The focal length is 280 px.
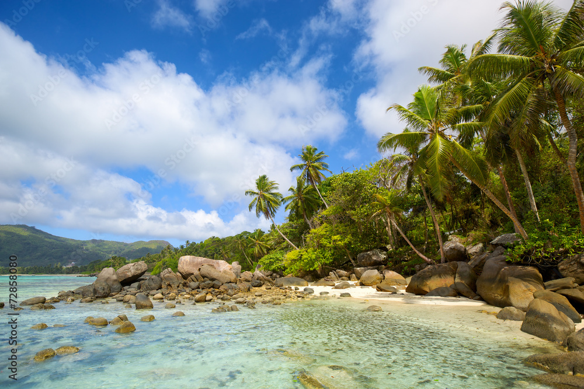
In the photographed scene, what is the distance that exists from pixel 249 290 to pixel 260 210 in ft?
44.7

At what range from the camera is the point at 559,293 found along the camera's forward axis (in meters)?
8.23

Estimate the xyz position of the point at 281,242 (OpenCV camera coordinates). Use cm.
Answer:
(-145, 642, 3725)

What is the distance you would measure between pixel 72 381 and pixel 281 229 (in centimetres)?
3120

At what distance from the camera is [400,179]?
22.3 m

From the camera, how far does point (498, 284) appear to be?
33.1 feet

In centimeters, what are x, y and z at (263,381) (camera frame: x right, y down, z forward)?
(-47, 311, 461)

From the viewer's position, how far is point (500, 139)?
13781mm

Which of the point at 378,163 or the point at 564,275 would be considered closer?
the point at 564,275

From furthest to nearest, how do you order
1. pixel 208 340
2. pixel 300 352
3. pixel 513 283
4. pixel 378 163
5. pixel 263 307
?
pixel 378 163 > pixel 263 307 > pixel 513 283 > pixel 208 340 > pixel 300 352

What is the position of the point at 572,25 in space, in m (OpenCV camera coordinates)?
(9.23, -5.55, 9.13)

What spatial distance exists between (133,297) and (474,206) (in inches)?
949

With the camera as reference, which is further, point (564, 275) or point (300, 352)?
point (564, 275)

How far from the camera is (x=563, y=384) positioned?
402 cm

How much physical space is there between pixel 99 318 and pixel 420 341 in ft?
32.7

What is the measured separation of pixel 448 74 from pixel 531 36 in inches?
314

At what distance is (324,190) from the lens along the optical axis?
3422cm

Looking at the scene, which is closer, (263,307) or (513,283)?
(513,283)

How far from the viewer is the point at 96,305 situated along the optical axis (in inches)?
583

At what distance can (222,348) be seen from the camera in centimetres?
654

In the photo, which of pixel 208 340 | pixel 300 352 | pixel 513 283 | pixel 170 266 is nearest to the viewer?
pixel 300 352

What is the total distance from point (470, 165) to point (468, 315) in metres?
6.29

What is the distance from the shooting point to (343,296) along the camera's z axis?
50.8 feet
